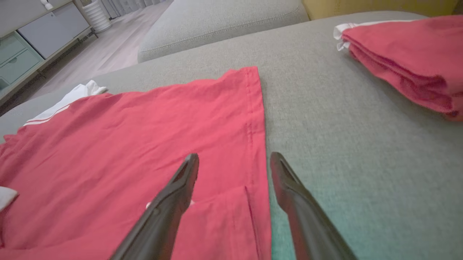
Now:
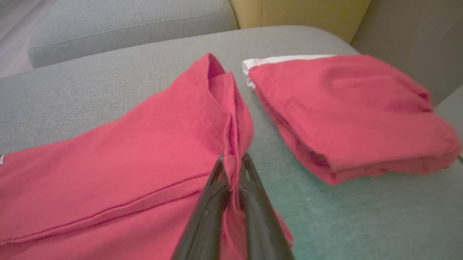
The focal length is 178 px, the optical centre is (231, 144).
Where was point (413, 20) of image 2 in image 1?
out of view
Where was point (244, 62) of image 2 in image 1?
[337, 27]
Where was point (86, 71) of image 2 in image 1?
[191, 55]
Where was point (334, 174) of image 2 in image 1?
[450, 99]
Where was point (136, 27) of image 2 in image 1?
[221, 31]
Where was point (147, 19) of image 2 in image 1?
[230, 23]
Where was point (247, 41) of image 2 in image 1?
[330, 23]
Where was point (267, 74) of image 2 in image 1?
[363, 31]
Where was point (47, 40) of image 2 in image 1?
[153, 45]
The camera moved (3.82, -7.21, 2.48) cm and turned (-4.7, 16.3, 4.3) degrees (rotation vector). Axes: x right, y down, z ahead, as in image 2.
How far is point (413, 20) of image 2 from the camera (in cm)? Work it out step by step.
Match in image 1: out of view, so can't triangulate
Depth by eye ≈ 33.9 cm
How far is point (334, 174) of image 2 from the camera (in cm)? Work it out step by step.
Match in image 1: (450, 99)
Lens distortion: too large to triangulate
Depth by eye ≈ 12.4 cm
